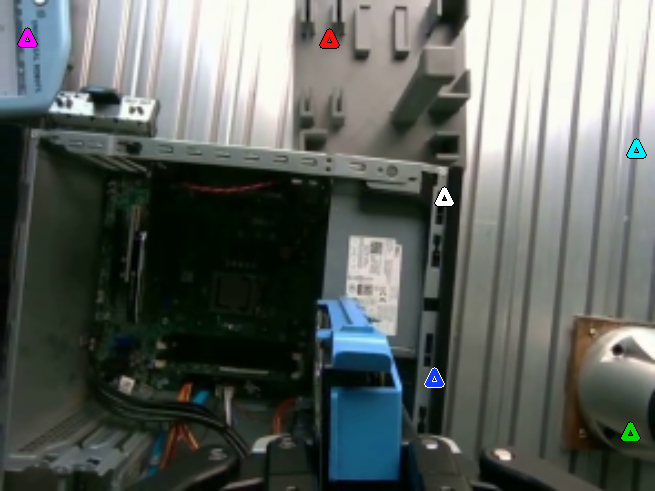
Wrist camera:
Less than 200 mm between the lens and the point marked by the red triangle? No.
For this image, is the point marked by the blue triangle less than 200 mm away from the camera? No.
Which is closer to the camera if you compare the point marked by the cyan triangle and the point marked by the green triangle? The point marked by the green triangle.
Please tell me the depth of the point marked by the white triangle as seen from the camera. 318 mm.
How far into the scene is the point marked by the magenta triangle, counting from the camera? 440 mm.
